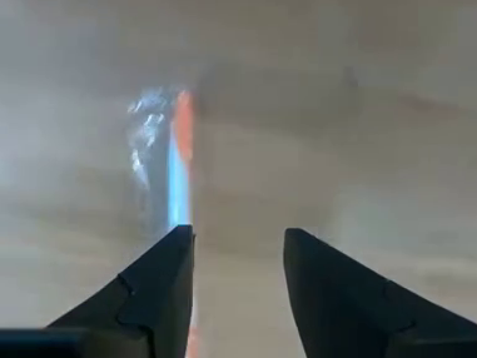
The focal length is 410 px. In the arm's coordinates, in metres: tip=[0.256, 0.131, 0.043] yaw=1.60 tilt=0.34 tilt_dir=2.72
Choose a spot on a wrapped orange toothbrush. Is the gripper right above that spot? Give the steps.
Wrapped orange toothbrush: pixel (182, 160)
Where the gripper would land: (211, 221)
Offset right in the image ≈ -0.010 m
Offset up in the image ≈ 0.023 m
Image right, in the arm's axes = (cos(yaw), sin(yaw)) = (cos(1.60), sin(1.60)) = (-0.029, 1.000)
Image up, in the arm's axes = (-sin(yaw), cos(yaw)) = (-1.000, -0.029)
Move = offset right × image right + offset up × image up = -0.010 × (-0.029, 1.000) + 0.023 × (-1.000, -0.029) = (-0.023, -0.011) m
New position = tip + move = (0.256, 0.131) + (-0.023, -0.011) = (0.233, 0.120) m
Distance to move = √((-0.023)² + (-0.011)²) = 0.025 m
Lined up (within 0.02 m)? 0.025 ≥ 0.02, so no
